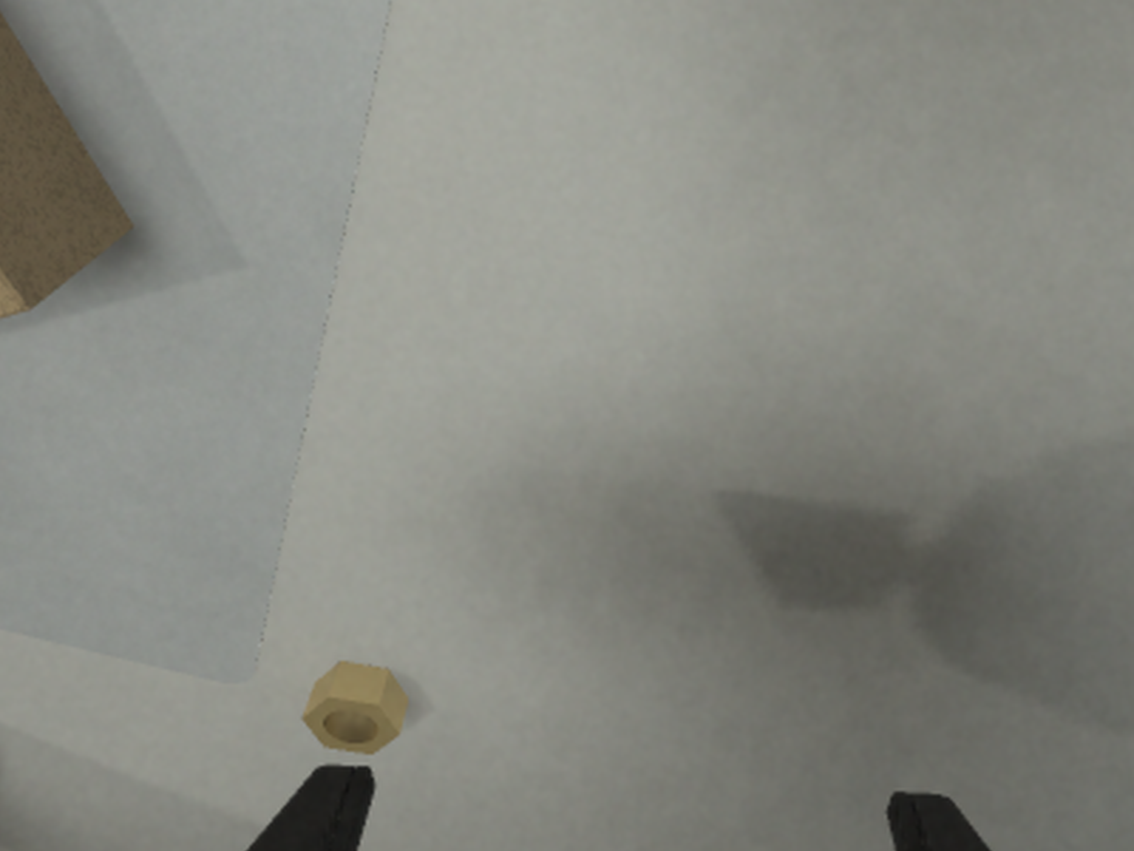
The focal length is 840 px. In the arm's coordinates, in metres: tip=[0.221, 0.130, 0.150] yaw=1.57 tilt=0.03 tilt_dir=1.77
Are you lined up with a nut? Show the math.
Nut: pixel (358, 693)
Spot straight below the gripper: (625, 396)
Offset right in the image: about -0.078 m
Offset up in the image: about -0.097 m
Image right, in the arm's axes = (cos(yaw), sin(yaw)) = (cos(1.57), sin(1.57)) = (0.001, 1.000)
Image up, in the arm's axes = (-sin(yaw), cos(yaw)) = (-1.000, 0.001)
Move = offset right * image right + offset up * image up = -0.078 * (0.001, 1.000) + (-0.097) * (-1.000, 0.001) = (0.097, -0.078) m
New position = tip + move = (0.221, 0.130) + (0.097, -0.078) = (0.318, 0.052) m
Length of the move = sqrt(0.097^2 + (-0.078)^2) = 0.124 m
Lined up (within 0.02 m)? 0.124 >= 0.02, so no
